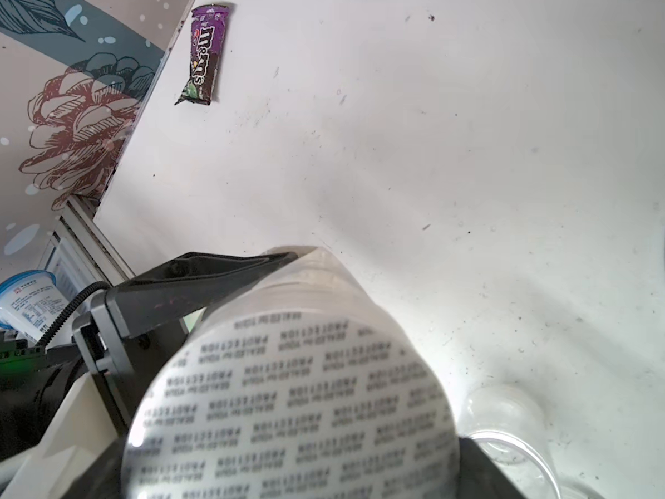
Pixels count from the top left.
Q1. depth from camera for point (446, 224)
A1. 365mm.

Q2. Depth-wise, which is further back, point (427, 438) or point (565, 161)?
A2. Point (565, 161).

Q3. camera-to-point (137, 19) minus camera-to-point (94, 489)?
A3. 460mm.

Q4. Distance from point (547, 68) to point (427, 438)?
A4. 356mm.

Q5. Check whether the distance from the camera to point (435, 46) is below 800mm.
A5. Yes.

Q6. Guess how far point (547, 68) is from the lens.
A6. 341mm.

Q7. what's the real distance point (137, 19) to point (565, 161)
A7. 578mm.

